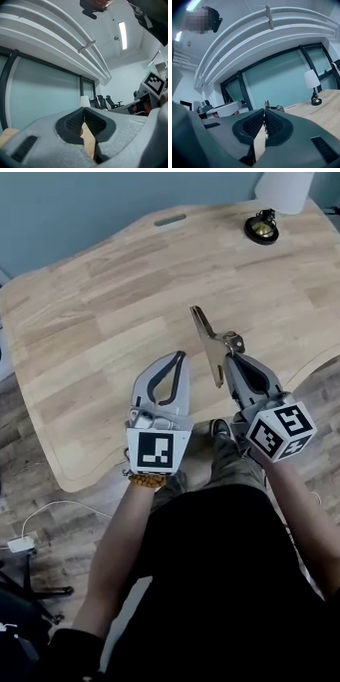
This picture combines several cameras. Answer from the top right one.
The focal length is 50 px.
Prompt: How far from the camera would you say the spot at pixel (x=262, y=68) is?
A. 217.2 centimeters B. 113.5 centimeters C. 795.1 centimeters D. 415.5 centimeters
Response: B. 113.5 centimeters

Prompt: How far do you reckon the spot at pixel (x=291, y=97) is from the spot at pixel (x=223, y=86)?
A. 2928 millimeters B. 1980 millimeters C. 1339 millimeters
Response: B. 1980 millimeters

